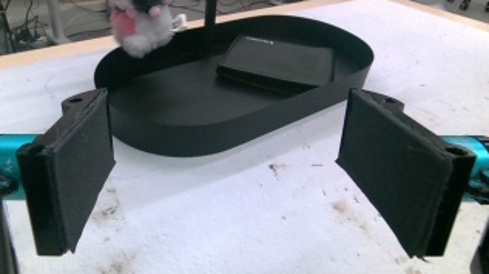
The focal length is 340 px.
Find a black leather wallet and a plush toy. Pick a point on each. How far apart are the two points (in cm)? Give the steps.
Black leather wallet: at (283, 66), depth ≈ 34.3 cm
Plush toy: at (136, 17), depth ≈ 27.9 cm
Gap across the image ≈ 14.2 cm
Depth gap = 34.3 - 27.9 = 6.4 cm
Distance = √(gap across the image² + depth gap²) = √(14.2² + 6.4²) = 15.6 cm
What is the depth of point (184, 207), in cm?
21.4
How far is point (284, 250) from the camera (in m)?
0.19
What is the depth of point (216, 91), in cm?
32.6
